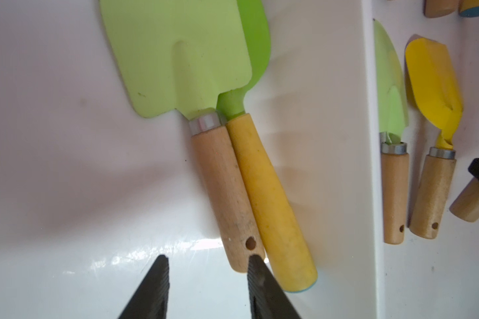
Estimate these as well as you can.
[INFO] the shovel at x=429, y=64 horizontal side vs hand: Right
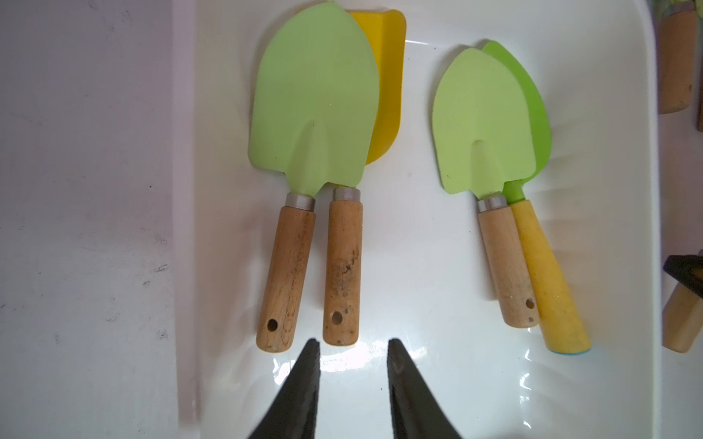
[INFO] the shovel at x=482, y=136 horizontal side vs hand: Right
